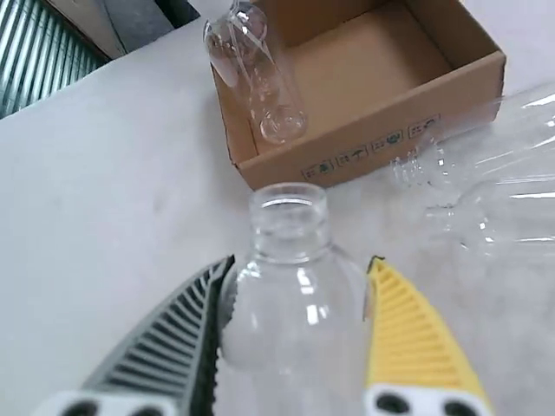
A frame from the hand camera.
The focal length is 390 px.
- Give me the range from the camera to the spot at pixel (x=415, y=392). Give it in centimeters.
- 7.5 centimetres
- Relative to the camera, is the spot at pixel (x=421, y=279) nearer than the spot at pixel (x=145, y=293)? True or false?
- true
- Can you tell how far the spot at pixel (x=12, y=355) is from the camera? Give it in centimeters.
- 27.7 centimetres
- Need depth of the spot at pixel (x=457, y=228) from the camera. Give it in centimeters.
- 21.7 centimetres
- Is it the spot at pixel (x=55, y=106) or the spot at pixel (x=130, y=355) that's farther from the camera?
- the spot at pixel (x=55, y=106)
